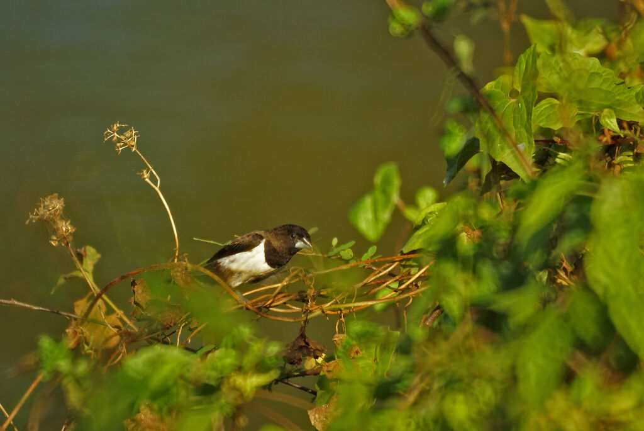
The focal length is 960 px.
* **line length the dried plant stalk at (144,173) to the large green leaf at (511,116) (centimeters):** 34.2
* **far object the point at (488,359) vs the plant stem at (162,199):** plant stem at (162,199)
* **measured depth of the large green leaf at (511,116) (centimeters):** 79.9
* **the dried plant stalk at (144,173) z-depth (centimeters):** 89.7
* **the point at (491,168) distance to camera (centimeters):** 86.5
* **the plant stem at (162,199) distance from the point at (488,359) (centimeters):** 35.4
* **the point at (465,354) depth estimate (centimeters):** 69.2
